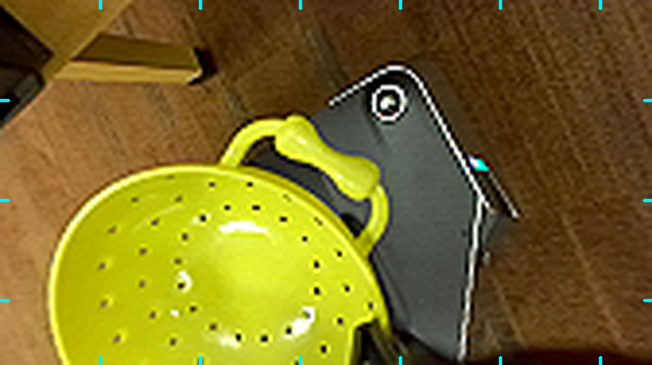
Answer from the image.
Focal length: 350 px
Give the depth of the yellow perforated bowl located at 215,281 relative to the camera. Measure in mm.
154 mm

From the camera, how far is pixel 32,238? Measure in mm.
1959 mm

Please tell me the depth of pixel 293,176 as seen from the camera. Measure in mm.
679 mm

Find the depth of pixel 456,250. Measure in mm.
529 mm

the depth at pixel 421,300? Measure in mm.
583 mm

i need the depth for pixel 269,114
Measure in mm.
989 mm

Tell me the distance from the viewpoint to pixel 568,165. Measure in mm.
700 mm

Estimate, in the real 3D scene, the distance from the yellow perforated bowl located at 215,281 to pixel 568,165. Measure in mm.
768 mm

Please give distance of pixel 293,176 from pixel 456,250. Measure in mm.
320 mm

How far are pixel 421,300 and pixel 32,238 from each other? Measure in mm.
2265 mm

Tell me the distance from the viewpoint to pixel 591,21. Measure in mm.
638 mm

